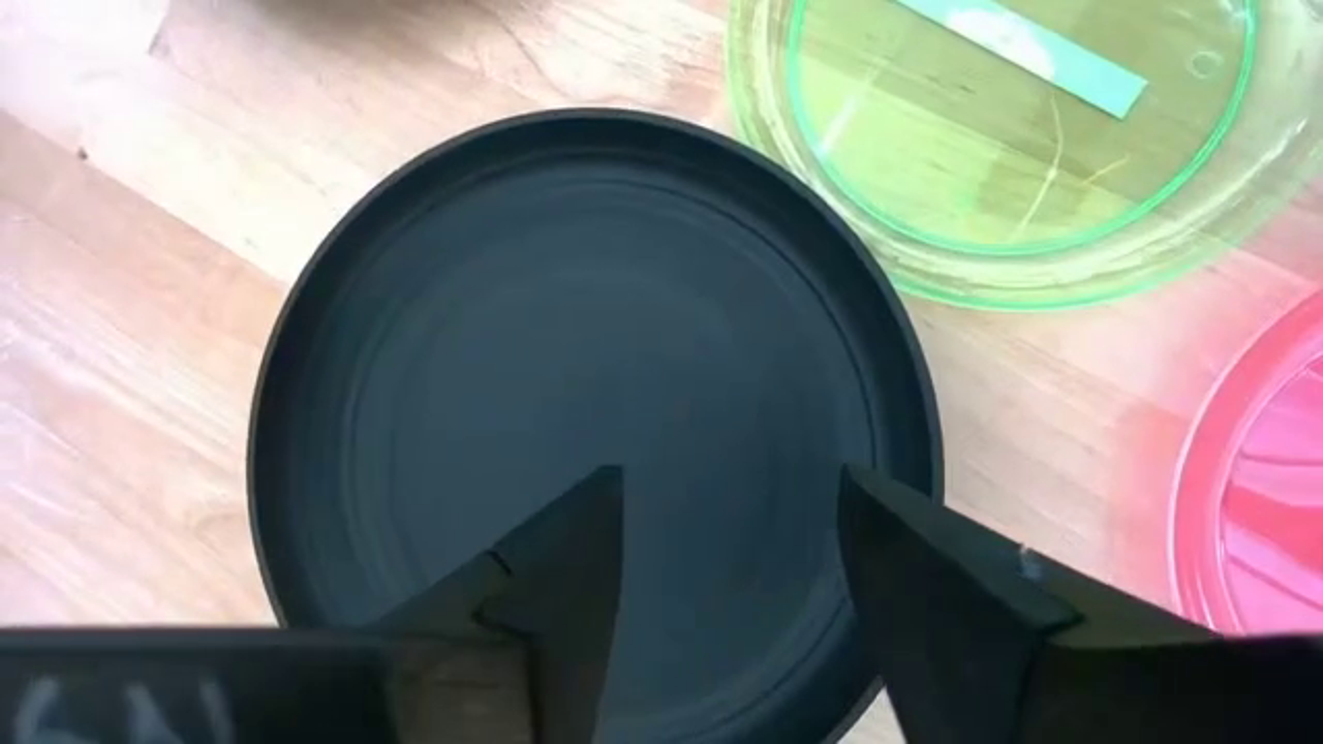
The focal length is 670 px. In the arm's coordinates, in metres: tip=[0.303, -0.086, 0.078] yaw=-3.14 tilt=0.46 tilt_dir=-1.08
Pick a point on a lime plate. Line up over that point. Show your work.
Lime plate: at (1016, 125)
Spot straight below the gripper: (768, 454)
Gap right in the image ~ 0.068 m
Gap up in the image ~ 0.091 m
Image right, in the arm's axes = (cos(yaw), sin(yaw)) = (cos(-3.14), sin(-3.14)) = (-1.000, -0.002)
Image up, in the arm's axes = (-sin(yaw), cos(yaw)) = (0.002, -1.000)
Move = gap right * image right + gap up * image up = 0.068 * (-1.000, -0.002) + 0.091 * (0.002, -1.000) = (-0.068, -0.091) m
New position = tip + move = (0.303, -0.086) + (-0.068, -0.091) = (0.235, -0.177) m
Distance to move = sqrt((-0.068)**2 + (-0.091)**2) = 0.114 m
Lined up to begin with (within 0.02 m)? 0.114 >= 0.02, so no
